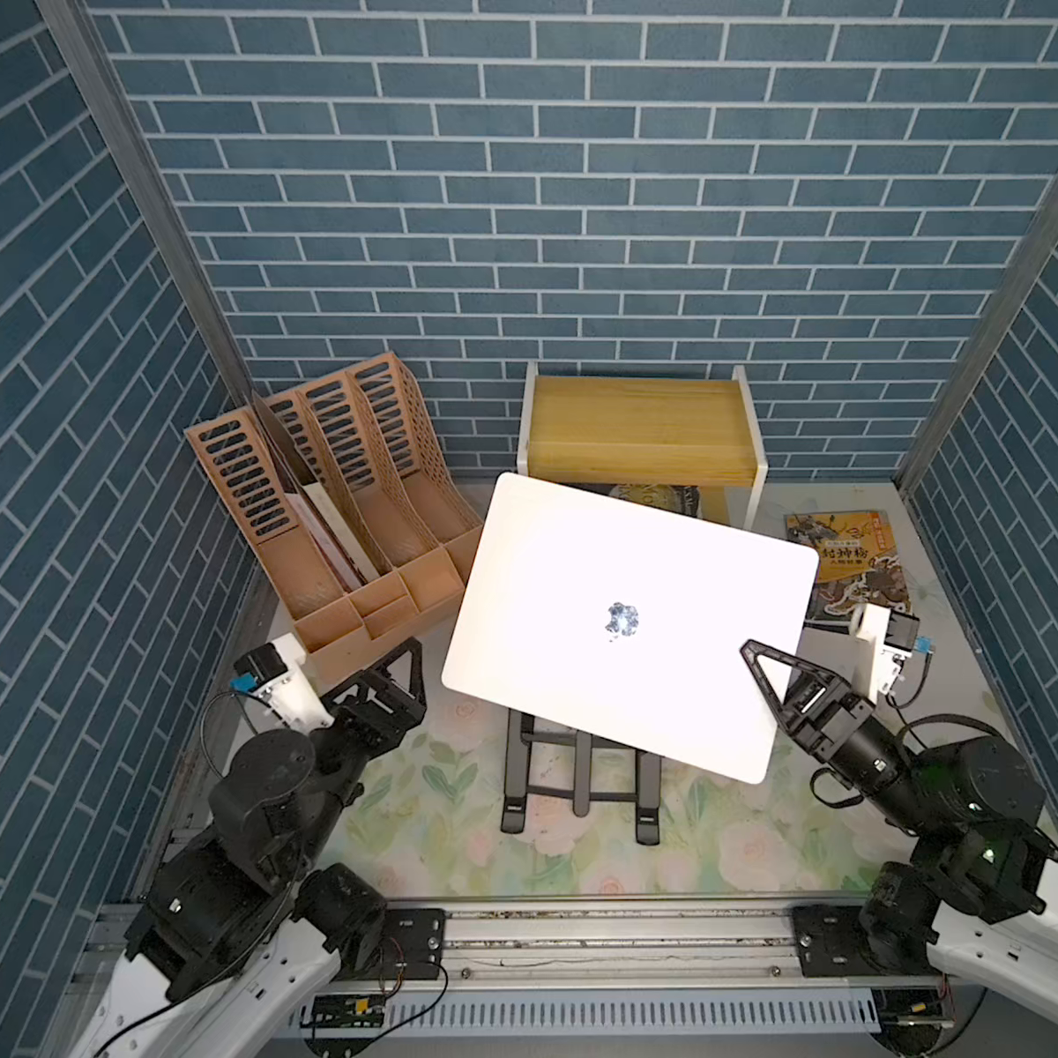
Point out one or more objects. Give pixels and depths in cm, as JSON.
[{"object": "silver laptop", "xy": [626, 623], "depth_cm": 58.9}, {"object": "black laptop stand", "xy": [522, 733], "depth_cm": 85.6}, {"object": "pink desk file organizer", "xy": [356, 513], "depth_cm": 102.3}, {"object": "white wooden two-tier shelf", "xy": [696, 443], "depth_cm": 82.4}, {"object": "black book on shelf", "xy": [667, 495], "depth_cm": 97.1}, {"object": "aluminium base rail", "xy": [758, 957], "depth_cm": 75.3}]
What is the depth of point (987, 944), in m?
0.609
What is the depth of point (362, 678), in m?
0.567
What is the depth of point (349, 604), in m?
0.941
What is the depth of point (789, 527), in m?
1.165
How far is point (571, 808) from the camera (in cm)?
84.6
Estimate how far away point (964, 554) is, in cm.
110.2
